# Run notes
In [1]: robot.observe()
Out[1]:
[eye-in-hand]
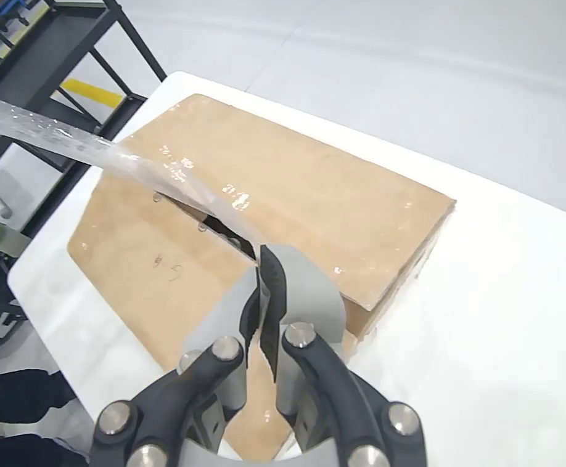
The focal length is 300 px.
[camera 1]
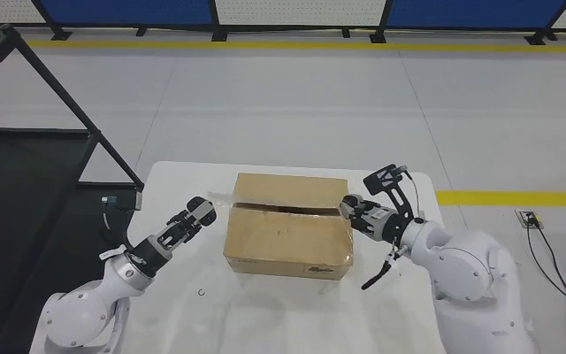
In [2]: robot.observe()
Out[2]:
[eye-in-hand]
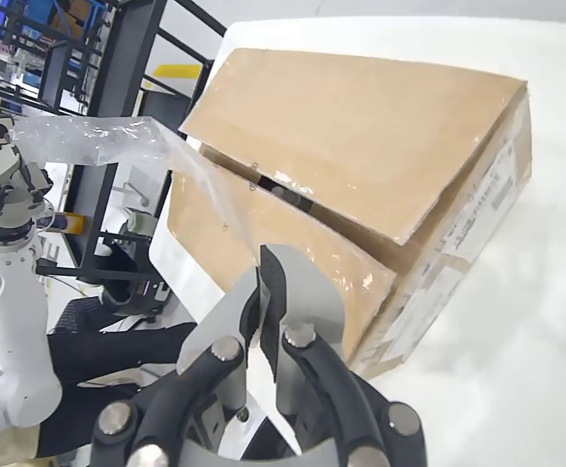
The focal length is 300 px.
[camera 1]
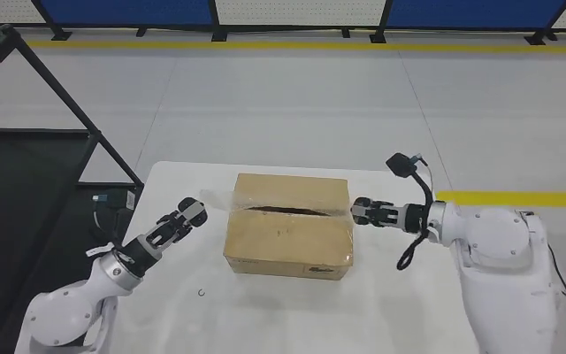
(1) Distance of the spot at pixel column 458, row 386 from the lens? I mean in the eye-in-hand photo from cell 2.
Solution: About 30.1 centimetres.
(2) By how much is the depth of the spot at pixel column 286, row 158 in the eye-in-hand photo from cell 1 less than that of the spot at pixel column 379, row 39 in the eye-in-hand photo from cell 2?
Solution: 14.3 centimetres.
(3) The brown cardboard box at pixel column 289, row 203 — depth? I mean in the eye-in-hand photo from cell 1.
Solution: About 24.9 centimetres.
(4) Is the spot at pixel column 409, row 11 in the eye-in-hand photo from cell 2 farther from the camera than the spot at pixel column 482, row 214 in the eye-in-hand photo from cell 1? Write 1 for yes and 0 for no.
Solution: 1
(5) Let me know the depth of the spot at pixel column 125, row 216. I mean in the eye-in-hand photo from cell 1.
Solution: About 28.6 centimetres.
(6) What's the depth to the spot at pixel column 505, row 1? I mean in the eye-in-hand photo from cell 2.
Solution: About 91.1 centimetres.
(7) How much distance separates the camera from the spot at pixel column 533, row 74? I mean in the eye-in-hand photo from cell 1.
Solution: About 118.7 centimetres.
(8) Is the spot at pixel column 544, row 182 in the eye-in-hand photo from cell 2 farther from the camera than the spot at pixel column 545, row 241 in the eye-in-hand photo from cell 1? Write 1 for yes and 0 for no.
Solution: 0
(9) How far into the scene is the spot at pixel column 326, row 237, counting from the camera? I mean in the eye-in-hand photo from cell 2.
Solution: About 21.7 centimetres.
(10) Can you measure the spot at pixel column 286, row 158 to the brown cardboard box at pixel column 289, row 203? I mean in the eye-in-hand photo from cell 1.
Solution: About 5.3 centimetres.
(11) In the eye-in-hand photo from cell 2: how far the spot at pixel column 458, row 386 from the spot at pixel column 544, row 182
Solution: About 22.0 centimetres.
